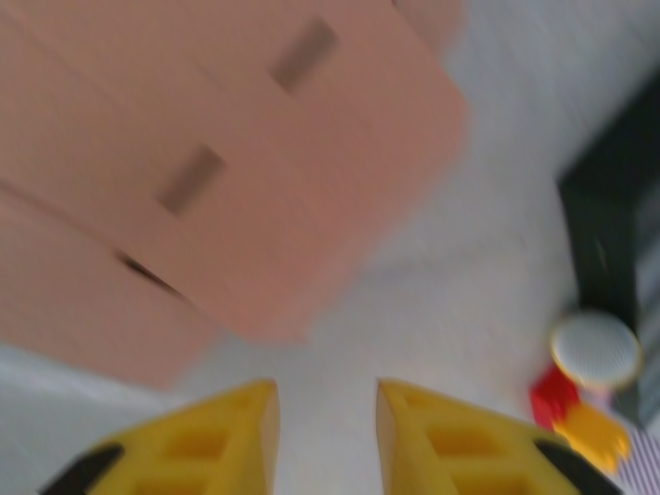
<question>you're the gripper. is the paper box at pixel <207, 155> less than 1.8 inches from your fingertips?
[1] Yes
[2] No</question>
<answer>[2]</answer>
